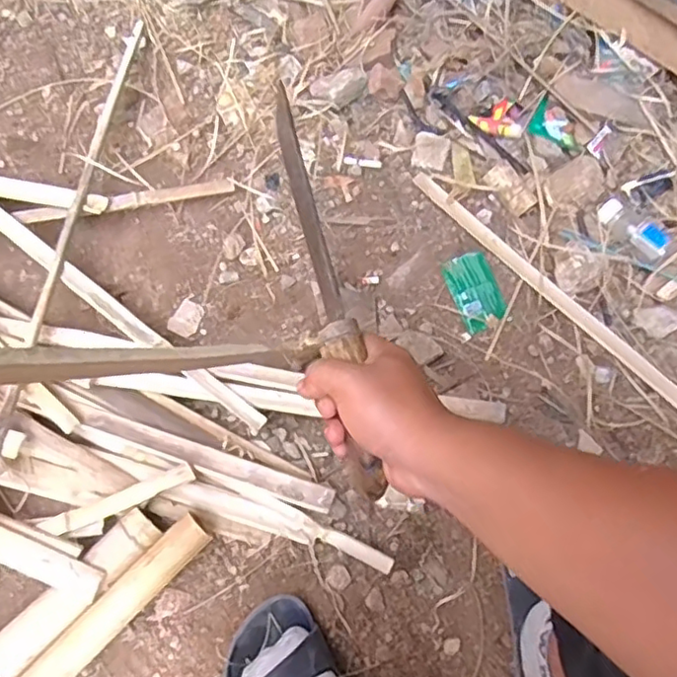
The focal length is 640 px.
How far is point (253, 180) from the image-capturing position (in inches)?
34.52

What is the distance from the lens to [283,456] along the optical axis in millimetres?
711

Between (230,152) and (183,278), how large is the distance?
203 millimetres

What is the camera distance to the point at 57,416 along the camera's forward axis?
0.70m

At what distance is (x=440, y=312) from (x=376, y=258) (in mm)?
108

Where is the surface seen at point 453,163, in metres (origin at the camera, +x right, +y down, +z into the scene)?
(0.153, -0.233, 0.849)

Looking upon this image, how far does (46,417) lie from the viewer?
69.5 centimetres

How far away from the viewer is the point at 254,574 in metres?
0.67

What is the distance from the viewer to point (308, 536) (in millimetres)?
663

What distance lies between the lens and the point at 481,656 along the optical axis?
648mm

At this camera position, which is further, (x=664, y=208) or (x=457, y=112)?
(x=457, y=112)

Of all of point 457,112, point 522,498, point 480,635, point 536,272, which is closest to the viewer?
point 522,498

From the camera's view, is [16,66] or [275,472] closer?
[275,472]

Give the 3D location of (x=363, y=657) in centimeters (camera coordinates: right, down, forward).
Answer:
(2.5, 32.0, 64.0)

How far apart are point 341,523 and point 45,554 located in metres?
0.30

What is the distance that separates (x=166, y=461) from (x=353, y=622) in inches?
10.33

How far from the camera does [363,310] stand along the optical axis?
30.80 inches

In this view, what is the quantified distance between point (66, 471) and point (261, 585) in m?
0.25

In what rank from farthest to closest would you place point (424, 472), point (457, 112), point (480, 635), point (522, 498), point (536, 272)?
point (457, 112)
point (536, 272)
point (480, 635)
point (424, 472)
point (522, 498)

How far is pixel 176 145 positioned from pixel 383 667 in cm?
71.1

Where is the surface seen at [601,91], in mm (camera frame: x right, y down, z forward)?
(346, -325, 839)

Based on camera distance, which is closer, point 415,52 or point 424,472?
point 424,472

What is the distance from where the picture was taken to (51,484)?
2.321 ft
